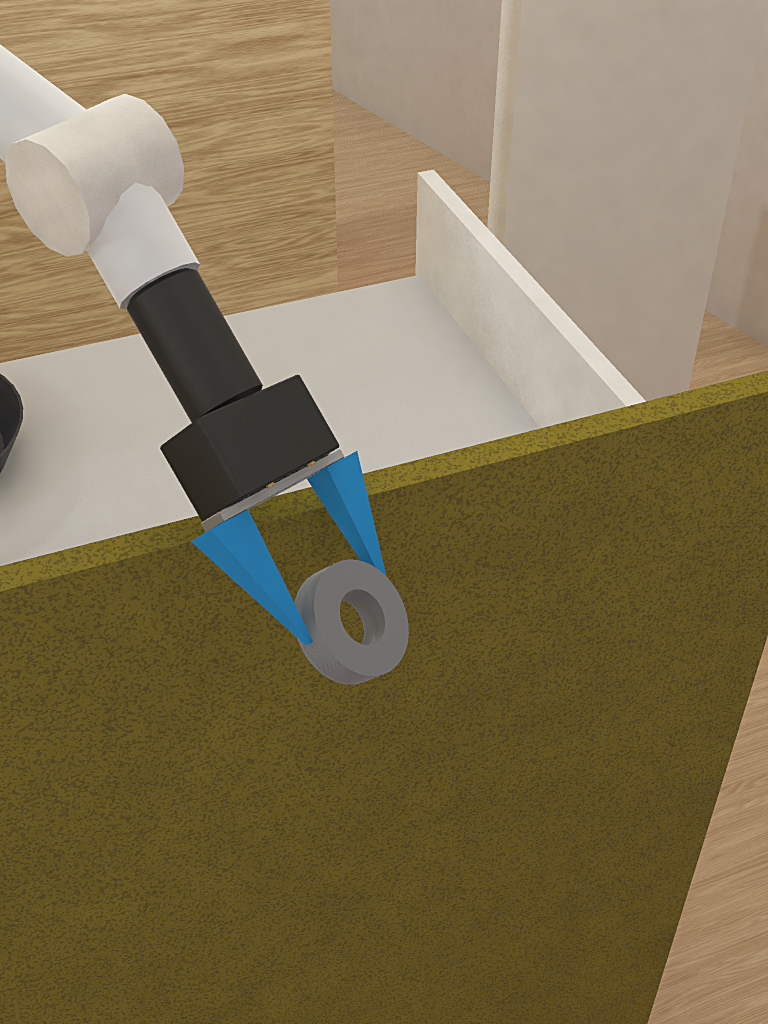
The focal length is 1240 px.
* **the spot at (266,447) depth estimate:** 66.1 cm
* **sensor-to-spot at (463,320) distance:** 140.4 cm
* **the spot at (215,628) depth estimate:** 75.9 cm
